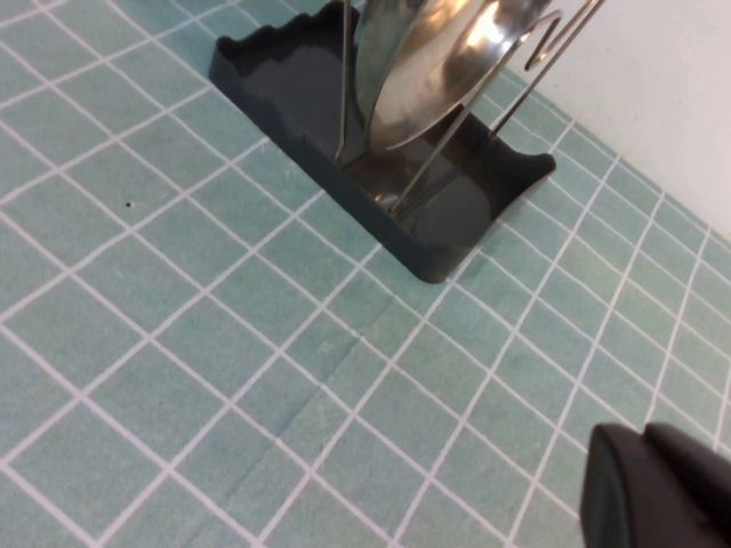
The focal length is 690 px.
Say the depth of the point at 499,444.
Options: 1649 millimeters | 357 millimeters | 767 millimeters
357 millimeters
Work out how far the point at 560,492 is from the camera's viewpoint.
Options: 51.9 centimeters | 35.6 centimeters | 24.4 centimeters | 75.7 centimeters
35.6 centimeters
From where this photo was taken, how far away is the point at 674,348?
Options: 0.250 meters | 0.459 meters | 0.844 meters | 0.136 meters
0.459 meters
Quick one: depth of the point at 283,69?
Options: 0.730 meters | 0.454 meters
0.454 meters
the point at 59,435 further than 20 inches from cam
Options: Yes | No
No
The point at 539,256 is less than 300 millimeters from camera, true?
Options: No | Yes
No
